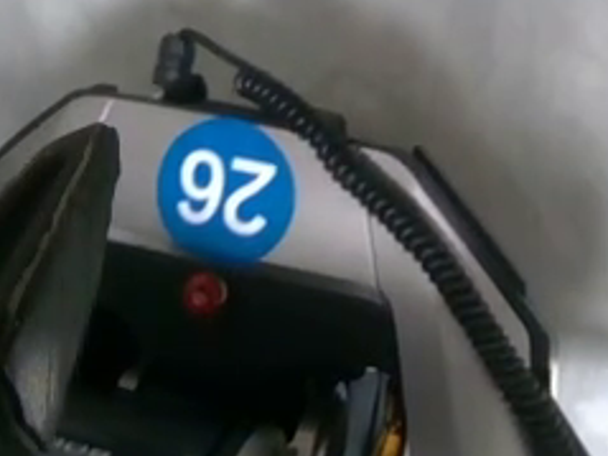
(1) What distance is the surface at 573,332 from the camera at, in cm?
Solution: 73.1
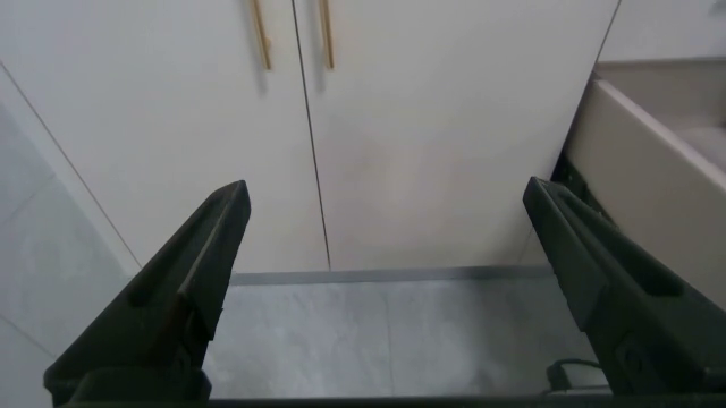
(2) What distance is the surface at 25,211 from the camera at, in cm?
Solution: 52.2
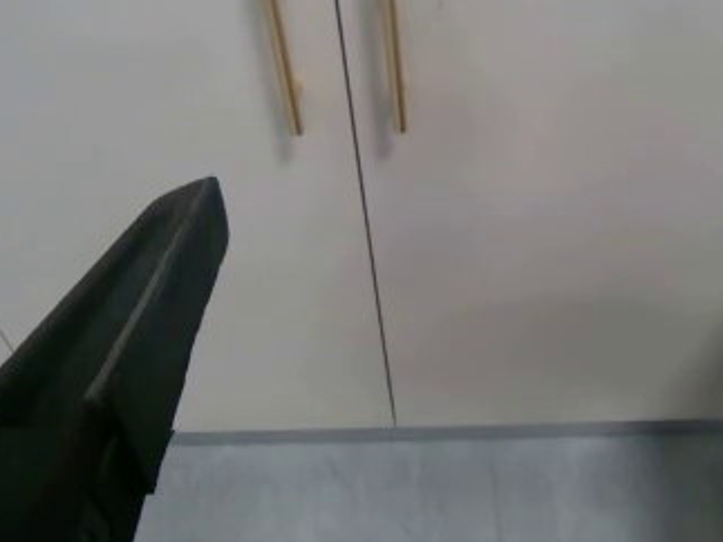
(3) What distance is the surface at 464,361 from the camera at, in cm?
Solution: 78.3
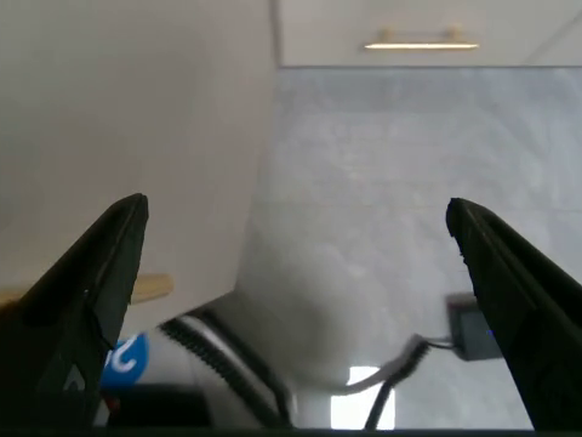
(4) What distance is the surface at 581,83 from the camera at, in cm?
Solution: 77.4
